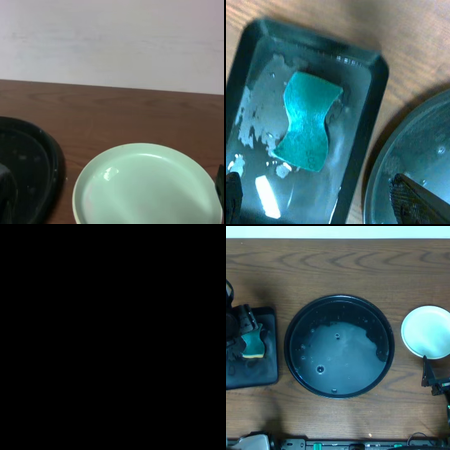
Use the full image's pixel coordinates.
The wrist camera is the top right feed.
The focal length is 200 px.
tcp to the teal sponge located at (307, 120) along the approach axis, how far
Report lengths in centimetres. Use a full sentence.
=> For the fingertips to be even with the teal sponge located at (307, 120), the arm must advance 15.4 centimetres.
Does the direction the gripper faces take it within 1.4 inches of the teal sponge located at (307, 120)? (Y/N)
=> N
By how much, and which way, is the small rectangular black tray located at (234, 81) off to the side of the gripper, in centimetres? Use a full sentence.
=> With respect to the gripper tips, the lateral displacement of the small rectangular black tray located at (234, 81) is 10.5 centimetres to the left.
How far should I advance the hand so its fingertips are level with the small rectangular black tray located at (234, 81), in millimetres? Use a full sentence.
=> For the fingertips to be even with the small rectangular black tray located at (234, 81), the arm must advance 178 millimetres.
